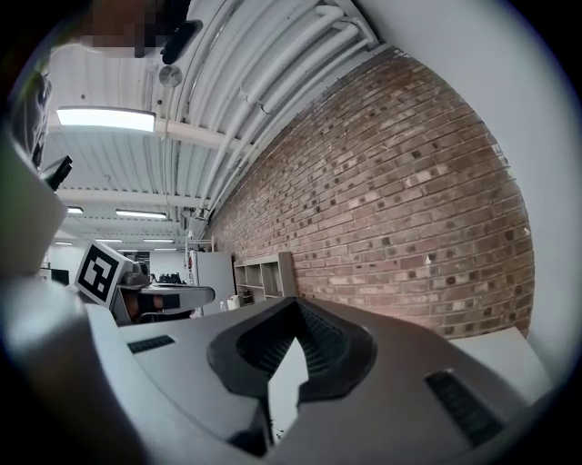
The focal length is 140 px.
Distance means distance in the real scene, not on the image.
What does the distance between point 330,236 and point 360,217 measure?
21.2cm

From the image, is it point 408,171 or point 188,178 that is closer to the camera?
point 408,171

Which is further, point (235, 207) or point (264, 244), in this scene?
point (235, 207)

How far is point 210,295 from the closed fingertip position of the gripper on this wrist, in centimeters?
14.7

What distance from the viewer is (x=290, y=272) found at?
0.996 meters

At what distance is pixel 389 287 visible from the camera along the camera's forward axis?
21.80 inches

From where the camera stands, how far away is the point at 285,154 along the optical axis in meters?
1.164

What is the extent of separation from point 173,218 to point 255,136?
12.225ft

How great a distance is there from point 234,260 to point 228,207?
92.5cm

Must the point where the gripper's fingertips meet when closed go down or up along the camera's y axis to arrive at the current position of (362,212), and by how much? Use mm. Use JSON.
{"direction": "up", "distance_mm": 155}

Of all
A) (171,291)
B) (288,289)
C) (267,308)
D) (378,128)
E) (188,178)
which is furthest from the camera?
(188,178)

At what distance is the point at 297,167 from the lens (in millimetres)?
1034

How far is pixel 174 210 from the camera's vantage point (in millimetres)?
2900

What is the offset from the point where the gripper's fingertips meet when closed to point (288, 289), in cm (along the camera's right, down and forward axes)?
(-3.0, 36.0, 83.4)

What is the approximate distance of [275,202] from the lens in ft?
4.004

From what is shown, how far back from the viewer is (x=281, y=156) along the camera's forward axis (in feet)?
3.931

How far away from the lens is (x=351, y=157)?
0.714 meters

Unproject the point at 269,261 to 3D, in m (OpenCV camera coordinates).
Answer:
(-0.184, 0.225, 1.025)

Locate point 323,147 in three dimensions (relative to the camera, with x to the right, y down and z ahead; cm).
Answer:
(20.4, -58.5, 86.0)

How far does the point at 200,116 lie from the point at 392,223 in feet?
6.728

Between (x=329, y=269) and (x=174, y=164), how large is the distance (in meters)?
2.601

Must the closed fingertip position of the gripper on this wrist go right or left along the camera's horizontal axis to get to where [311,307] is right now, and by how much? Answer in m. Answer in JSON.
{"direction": "right", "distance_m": 0.020}

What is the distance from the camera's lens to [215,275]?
5.327 feet

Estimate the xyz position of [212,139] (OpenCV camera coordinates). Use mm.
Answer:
(-942, -1068, 1281)

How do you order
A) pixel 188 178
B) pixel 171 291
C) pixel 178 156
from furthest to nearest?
pixel 188 178 → pixel 178 156 → pixel 171 291

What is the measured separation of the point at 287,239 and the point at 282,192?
1.362 ft
